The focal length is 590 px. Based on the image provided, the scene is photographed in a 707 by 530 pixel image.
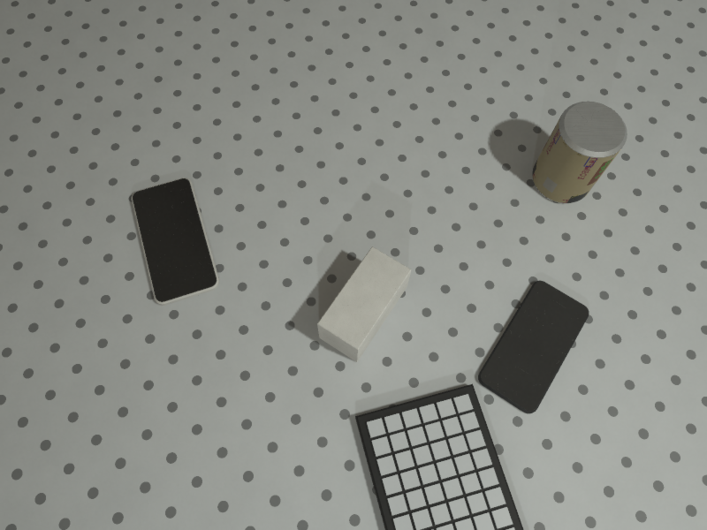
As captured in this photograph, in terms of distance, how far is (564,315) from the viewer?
0.66 m

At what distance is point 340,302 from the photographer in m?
0.62

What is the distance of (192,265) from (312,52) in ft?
1.15

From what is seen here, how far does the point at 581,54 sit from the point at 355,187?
15.06 inches

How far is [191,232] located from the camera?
699 mm

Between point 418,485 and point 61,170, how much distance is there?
0.57 meters

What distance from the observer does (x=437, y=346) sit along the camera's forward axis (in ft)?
2.15

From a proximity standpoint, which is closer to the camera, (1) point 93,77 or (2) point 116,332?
(2) point 116,332

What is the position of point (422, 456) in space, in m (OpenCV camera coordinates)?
(0.070, 0.193, 0.595)

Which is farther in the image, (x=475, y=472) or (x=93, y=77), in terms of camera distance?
(x=93, y=77)

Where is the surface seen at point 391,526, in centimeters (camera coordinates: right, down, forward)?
(3.7, 25.4, 57.2)

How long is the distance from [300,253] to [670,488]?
0.47 metres

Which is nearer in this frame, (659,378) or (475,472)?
(475,472)

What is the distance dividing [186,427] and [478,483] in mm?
306

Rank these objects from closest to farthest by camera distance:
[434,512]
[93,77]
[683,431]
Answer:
1. [434,512]
2. [683,431]
3. [93,77]

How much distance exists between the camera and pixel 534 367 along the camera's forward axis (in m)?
0.64

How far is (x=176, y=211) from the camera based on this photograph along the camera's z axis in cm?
71.0

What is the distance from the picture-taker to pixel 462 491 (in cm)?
58.5

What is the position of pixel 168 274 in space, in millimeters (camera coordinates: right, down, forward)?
(-213, 11, 678)

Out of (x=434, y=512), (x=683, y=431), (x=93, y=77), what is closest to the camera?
(x=434, y=512)

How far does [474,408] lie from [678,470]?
0.716 feet

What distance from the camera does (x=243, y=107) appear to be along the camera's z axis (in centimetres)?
78.1

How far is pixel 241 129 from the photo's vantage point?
0.77 metres
